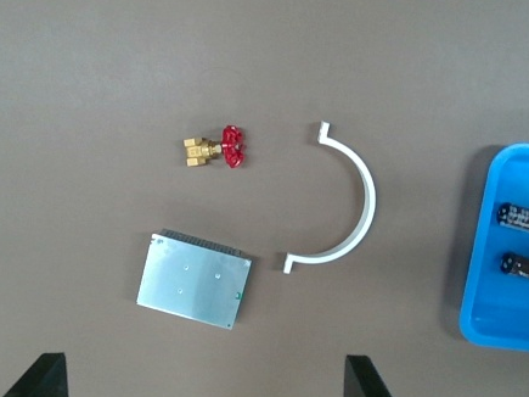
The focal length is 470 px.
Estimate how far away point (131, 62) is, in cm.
59.8
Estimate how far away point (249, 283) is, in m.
0.642
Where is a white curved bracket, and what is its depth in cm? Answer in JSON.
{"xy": [370, 203], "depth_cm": 59.3}
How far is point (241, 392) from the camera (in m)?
0.670
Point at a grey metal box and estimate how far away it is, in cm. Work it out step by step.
Pixel: (195, 277)
Edges: (145, 264), (242, 292)
Apparent size = √((242 − 145)² + (292 − 264)²) = 101 px
Physical size ≈ 13.0 cm
Distance = focal length × physical size / apparent size = 470 × 13.0 / 101 = 60.5 cm
